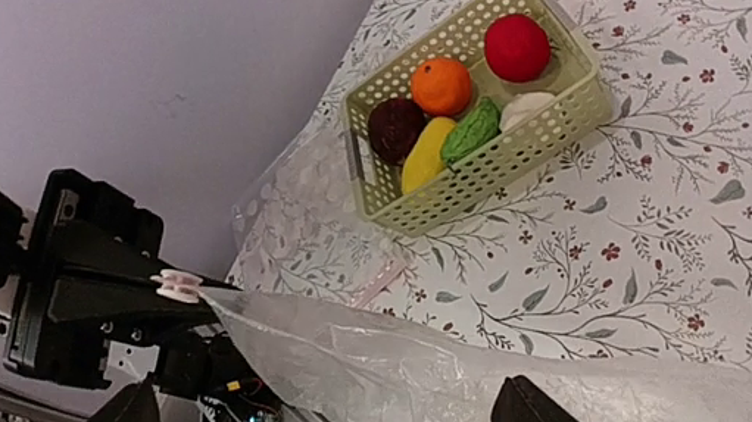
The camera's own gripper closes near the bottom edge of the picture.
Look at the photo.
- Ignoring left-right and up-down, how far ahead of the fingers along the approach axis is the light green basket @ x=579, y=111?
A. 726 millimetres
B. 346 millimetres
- B
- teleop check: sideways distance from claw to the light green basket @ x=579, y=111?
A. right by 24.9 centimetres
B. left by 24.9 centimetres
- A
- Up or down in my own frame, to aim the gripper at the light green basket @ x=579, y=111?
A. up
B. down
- B
